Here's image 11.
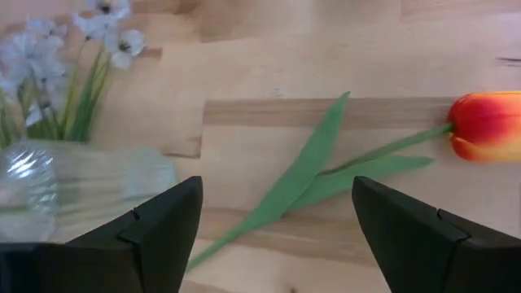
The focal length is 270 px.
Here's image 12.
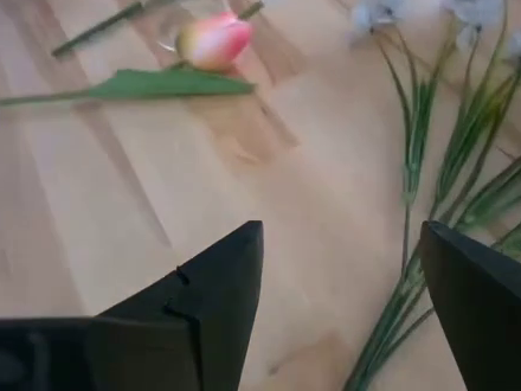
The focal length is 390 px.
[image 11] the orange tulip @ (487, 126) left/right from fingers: right: 3.8 in
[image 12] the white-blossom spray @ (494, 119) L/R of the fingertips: right
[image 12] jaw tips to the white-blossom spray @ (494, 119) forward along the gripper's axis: 5.1 in
